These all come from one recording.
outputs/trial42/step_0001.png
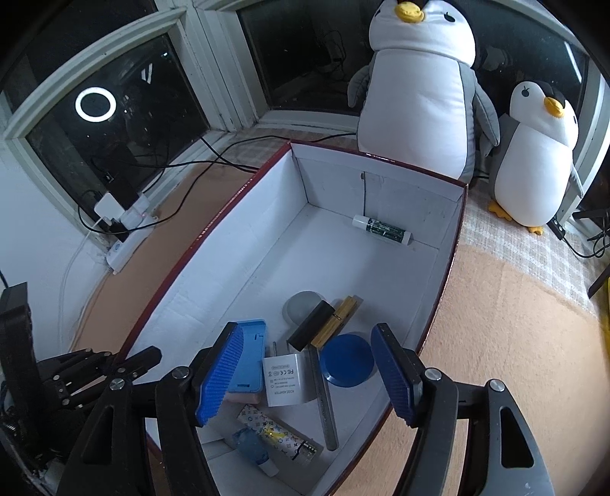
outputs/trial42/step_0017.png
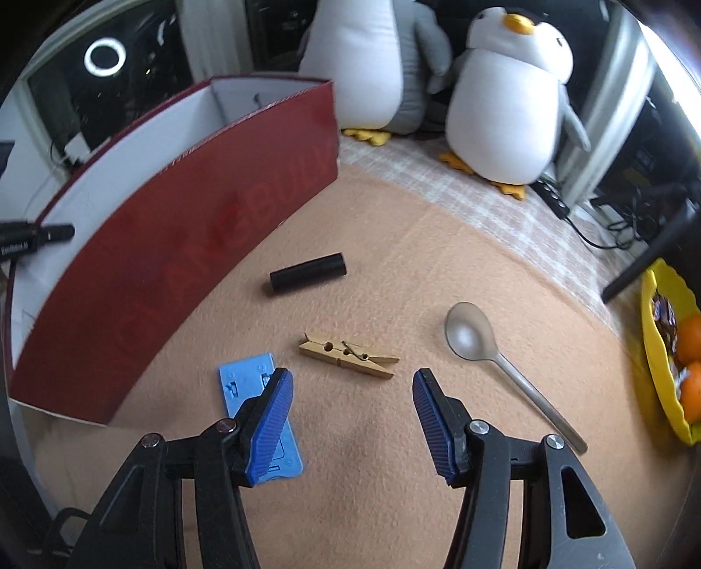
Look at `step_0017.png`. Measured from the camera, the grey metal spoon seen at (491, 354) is 0.162 metres away.
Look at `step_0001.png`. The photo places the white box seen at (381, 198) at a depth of 0.240 metres.
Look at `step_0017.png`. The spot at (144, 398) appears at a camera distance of 0.150 metres.
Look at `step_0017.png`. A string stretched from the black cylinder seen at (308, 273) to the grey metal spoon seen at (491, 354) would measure 0.136 metres.
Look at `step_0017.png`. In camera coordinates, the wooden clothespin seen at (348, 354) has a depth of 0.159 metres.
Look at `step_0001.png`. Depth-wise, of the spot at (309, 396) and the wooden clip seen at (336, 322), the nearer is the spot at (309, 396).
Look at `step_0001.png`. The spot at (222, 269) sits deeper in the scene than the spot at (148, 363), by 0.067 metres.
